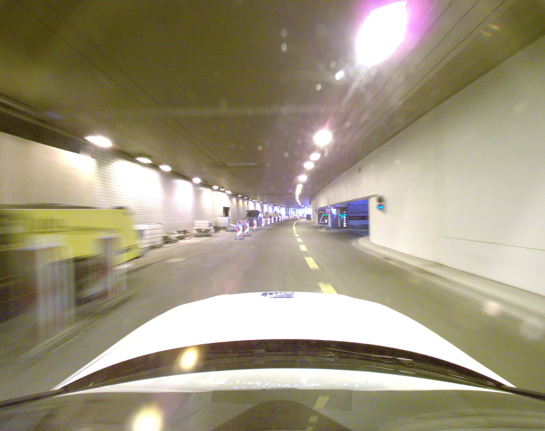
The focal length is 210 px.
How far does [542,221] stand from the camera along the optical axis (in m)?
3.42

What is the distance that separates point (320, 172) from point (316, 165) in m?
2.81

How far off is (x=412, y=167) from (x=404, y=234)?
7.66 ft

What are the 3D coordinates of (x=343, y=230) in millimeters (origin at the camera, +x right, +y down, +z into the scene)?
(6368, 1308, 18286)

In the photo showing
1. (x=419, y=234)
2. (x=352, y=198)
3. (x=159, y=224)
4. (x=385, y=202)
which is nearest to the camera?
(x=419, y=234)

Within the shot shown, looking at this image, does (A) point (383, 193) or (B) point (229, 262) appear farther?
(A) point (383, 193)

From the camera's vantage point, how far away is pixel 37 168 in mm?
6269

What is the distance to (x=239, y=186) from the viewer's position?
803 inches

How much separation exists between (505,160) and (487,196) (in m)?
0.77

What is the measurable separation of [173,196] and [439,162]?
14106 millimetres

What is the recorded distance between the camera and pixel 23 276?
2794 mm

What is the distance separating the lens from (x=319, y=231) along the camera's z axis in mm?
18989

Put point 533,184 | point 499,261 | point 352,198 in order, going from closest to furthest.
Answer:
point 533,184, point 499,261, point 352,198

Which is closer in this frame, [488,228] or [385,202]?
[488,228]

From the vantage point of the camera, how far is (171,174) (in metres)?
13.8

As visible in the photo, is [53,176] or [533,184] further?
[53,176]

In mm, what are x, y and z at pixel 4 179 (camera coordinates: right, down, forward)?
(-7081, -946, 5542)

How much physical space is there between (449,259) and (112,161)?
1276 centimetres

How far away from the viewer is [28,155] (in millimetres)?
6060

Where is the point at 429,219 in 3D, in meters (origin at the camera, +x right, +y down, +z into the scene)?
(4.67, 0.12, 6.08)

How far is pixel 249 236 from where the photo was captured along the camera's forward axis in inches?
598

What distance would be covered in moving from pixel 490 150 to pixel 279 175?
38.5 ft

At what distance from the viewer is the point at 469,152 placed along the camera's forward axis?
4677mm
